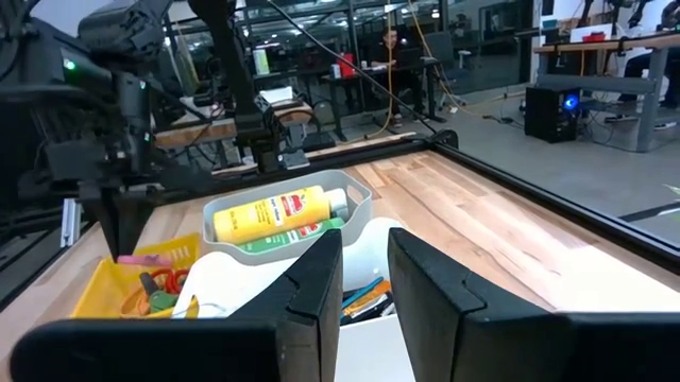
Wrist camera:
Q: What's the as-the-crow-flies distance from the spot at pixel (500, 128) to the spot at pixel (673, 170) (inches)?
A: 64.7
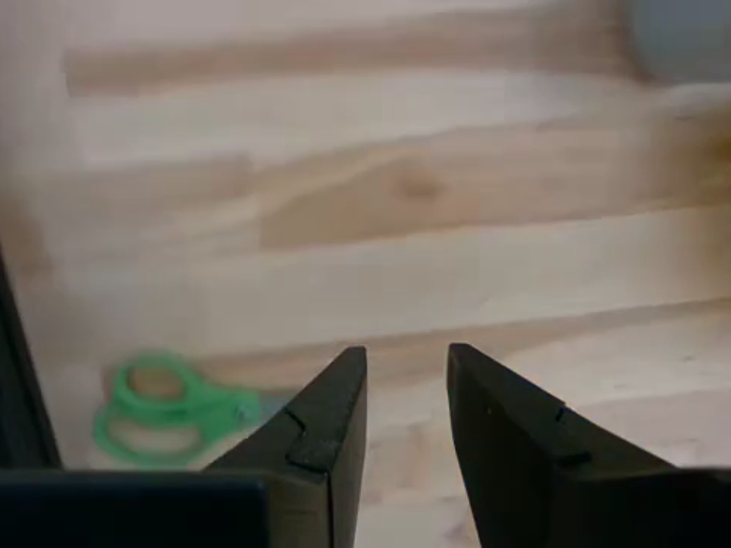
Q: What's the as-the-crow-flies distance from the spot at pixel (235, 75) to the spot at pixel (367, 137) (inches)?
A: 2.4
